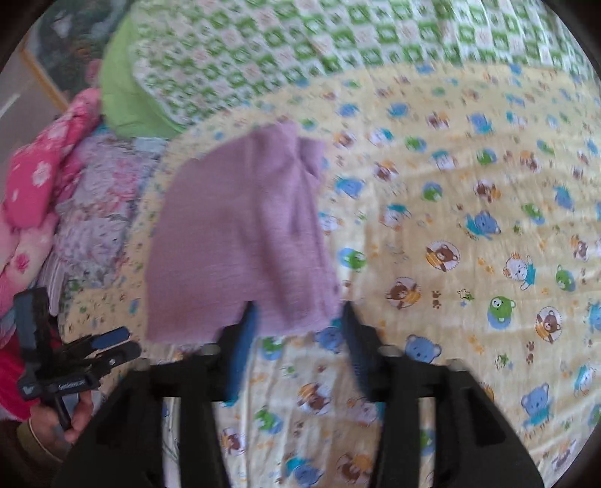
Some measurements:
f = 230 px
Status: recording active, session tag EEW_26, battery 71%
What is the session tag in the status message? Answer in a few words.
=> EEW_26
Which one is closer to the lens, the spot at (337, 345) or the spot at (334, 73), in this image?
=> Out of the spot at (337, 345) and the spot at (334, 73), closest to the camera is the spot at (337, 345).
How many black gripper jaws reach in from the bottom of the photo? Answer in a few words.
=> Two jaws
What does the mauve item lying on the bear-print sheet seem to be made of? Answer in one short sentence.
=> It seems to be made of soft fabric.
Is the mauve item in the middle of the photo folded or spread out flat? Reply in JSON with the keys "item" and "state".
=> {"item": "mauve item", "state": "folded"}
